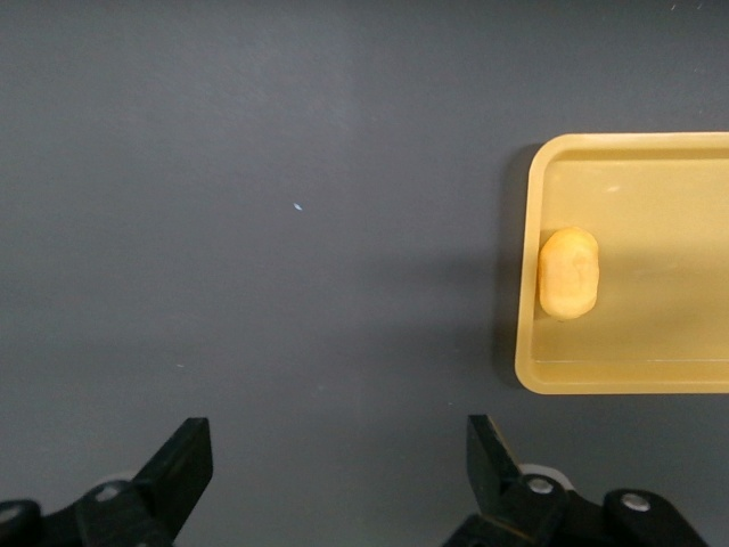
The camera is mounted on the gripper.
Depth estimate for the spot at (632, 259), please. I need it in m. 0.448
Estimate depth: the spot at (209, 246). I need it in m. 0.459
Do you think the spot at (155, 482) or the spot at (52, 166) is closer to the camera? spot at (155, 482)
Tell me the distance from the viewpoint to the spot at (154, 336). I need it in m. 0.484
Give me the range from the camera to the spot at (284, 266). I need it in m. 0.462
